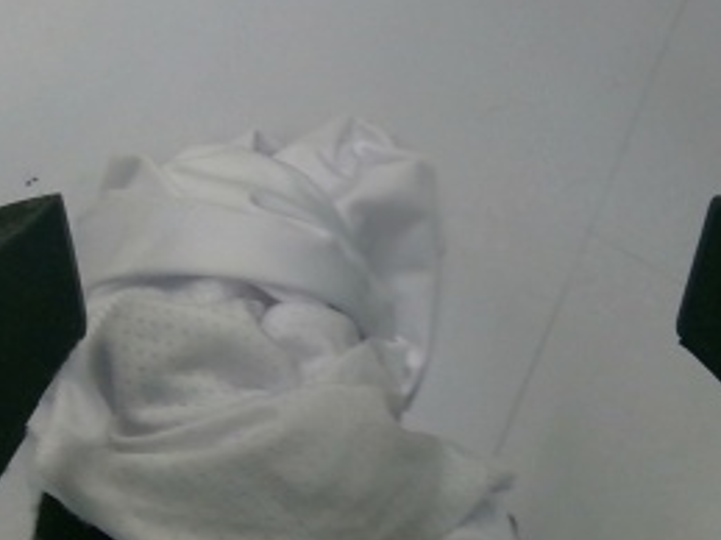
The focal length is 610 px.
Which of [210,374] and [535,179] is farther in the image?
[535,179]

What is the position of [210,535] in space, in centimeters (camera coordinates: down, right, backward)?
(4.2, -2.4, -9.4)

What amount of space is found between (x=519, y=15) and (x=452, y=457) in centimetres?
25.4

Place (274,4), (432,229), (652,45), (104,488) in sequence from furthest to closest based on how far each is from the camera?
(652,45) > (274,4) > (432,229) > (104,488)

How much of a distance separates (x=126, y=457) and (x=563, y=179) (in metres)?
0.211

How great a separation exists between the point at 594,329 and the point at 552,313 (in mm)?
16

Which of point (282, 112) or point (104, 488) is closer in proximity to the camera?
point (104, 488)

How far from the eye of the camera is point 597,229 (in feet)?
0.806

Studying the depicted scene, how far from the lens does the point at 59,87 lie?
0.755 ft

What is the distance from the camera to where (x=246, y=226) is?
0.117 m

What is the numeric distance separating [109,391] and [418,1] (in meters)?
0.254

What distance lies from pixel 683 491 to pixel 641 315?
6.3 cm

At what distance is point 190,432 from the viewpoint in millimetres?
97

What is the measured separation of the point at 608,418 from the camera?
20.6 cm

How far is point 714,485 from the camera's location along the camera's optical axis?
202 mm

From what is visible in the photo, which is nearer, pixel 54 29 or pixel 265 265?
pixel 265 265

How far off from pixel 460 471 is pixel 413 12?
0.774 ft

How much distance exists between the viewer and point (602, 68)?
0.968 feet

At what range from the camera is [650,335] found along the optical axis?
8.90 inches

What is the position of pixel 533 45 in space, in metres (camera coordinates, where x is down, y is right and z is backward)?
(-0.108, 0.083, -0.293)

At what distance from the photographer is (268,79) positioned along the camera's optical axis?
0.827ft

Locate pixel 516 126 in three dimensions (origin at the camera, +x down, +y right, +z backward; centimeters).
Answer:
(-6.2, 6.8, -26.5)

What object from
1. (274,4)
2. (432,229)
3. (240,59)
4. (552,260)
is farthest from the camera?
(274,4)
